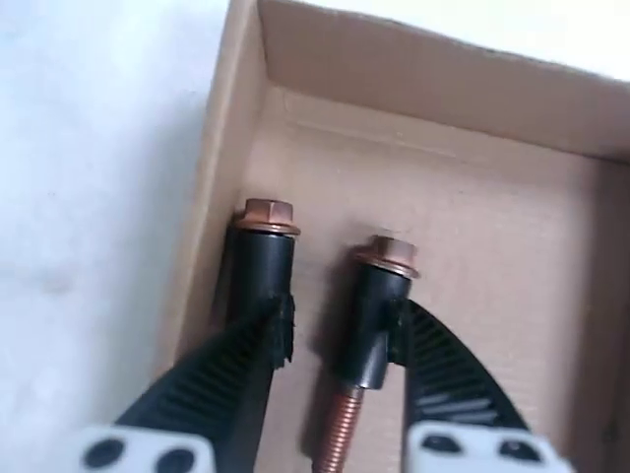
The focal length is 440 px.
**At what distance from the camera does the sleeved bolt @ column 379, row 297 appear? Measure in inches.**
5.1 in.

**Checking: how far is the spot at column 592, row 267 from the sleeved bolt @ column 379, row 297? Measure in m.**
Around 0.081 m.

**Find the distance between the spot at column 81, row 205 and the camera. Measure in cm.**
Maybe 13.8 cm.

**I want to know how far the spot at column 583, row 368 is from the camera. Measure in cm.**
Approximately 15.4 cm.

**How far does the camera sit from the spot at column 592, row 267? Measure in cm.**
I'd say 15.5 cm.

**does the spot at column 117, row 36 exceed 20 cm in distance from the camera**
no

